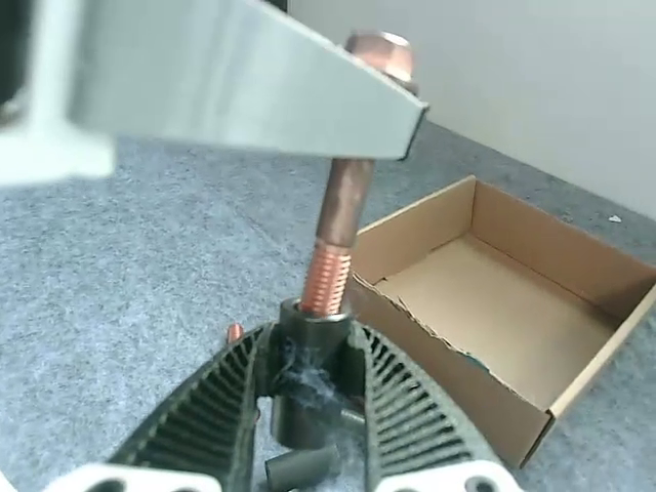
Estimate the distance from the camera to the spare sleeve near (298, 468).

It's roughly 22cm from the lens.

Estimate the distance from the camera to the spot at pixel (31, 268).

It's roughly 33cm from the lens.

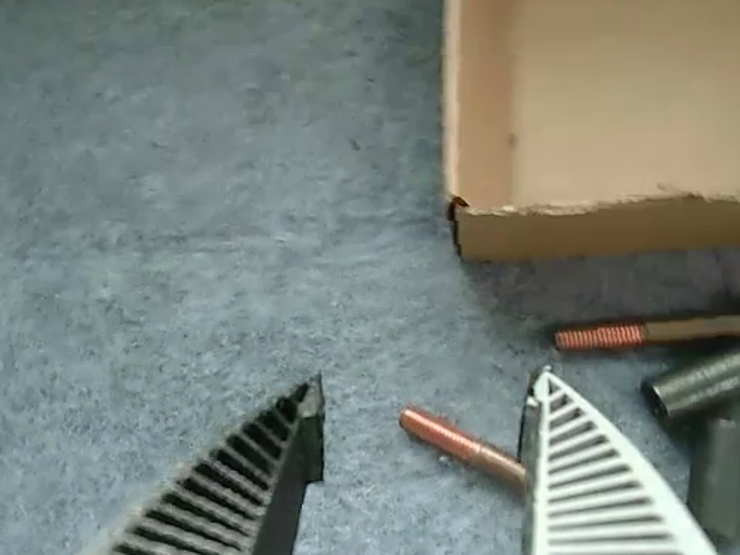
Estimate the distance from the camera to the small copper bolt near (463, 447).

It's roughly 22cm from the lens.

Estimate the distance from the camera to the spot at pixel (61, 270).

It's roughly 28cm from the lens.

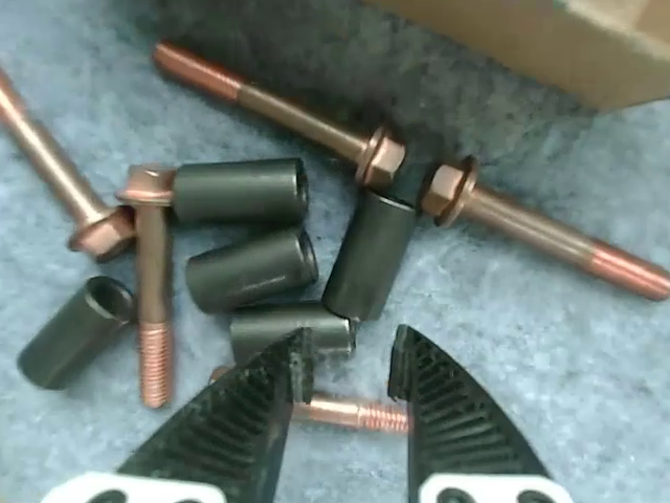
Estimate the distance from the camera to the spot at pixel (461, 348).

It's roughly 14cm from the lens.

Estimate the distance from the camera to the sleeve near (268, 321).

It's roughly 13cm from the lens.

